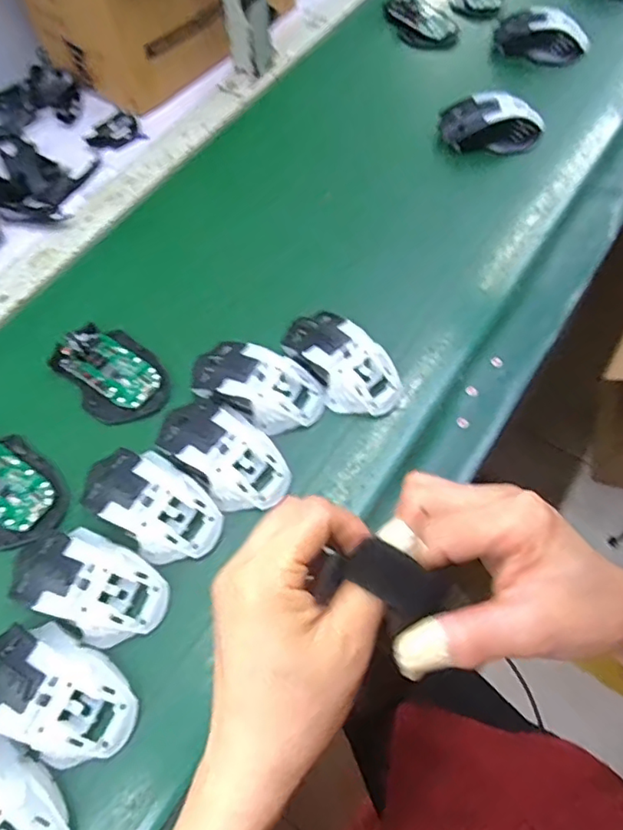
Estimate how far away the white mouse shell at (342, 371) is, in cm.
48.2
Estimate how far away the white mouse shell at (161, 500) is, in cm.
42.7
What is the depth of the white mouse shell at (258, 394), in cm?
47.4
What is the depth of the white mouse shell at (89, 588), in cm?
40.2
